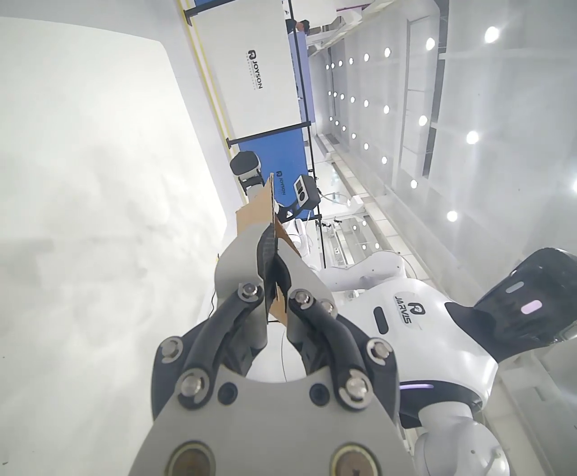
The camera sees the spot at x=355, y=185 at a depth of 290.6 inches.
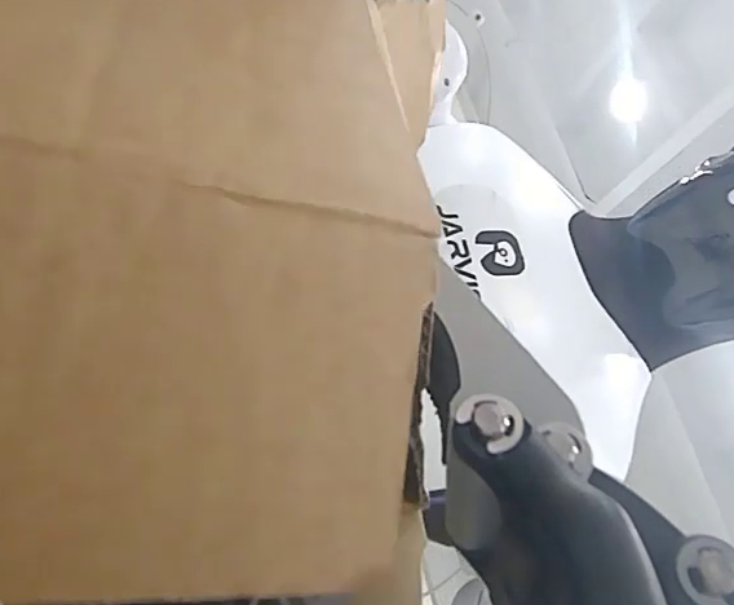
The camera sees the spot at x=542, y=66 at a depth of 196.0 inches.
